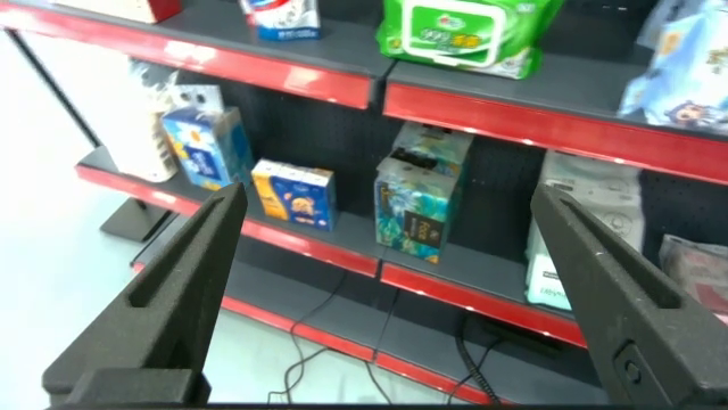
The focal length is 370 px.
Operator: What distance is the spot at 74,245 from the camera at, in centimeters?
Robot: Around 134.5 cm
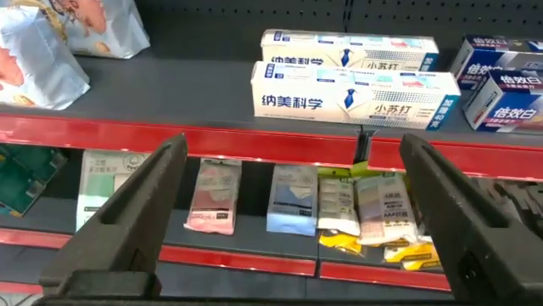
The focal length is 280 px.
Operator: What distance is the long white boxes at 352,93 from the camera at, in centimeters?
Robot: Around 29.5 cm
